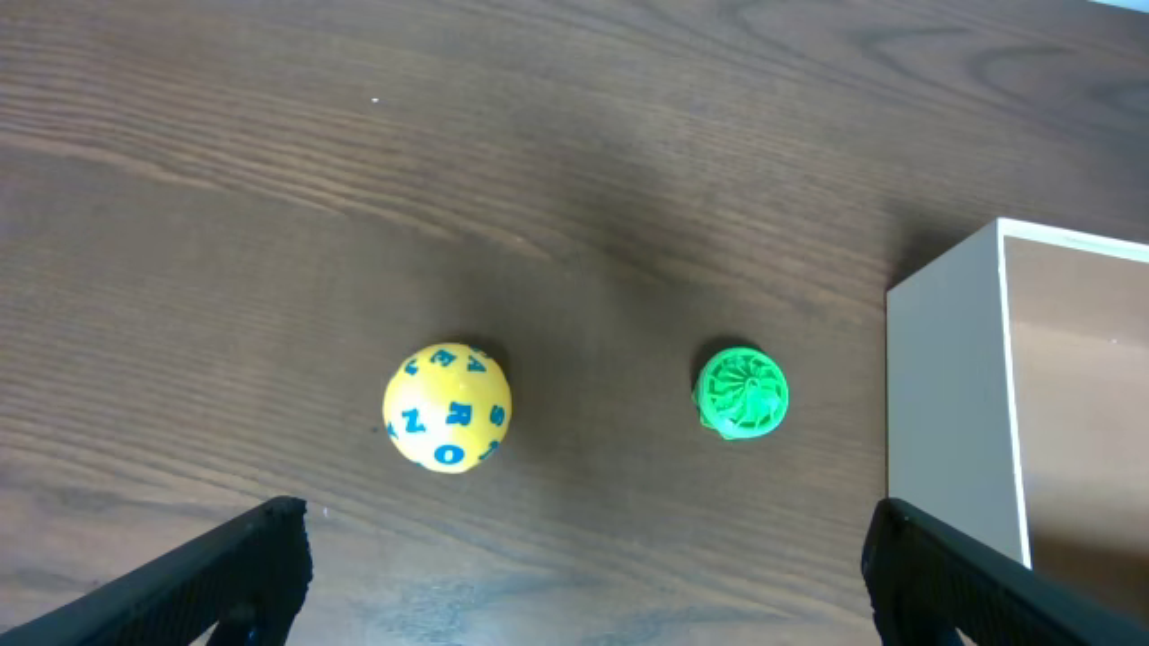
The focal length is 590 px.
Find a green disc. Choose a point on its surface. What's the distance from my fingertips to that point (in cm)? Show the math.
Where the fingertips would meet: at (573, 530), depth ≈ 9.5 cm
Green disc: at (740, 388), depth ≈ 32.7 cm
Ahead = object depth - fingertip depth = 32.7 - 9.5 = 23.2 cm
Right of the fingertips ≈ 9.1 cm
Down from the fingertips ≈ 0.2 cm
Straight-line distance = sqrt(ahead^2 + right^2 + down^2) = sqrt(23.2^2 + 9.1^2 + 0.2^2) = 24.9 cm
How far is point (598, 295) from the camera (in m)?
0.372
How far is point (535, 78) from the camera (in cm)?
42.6
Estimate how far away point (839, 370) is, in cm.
36.8
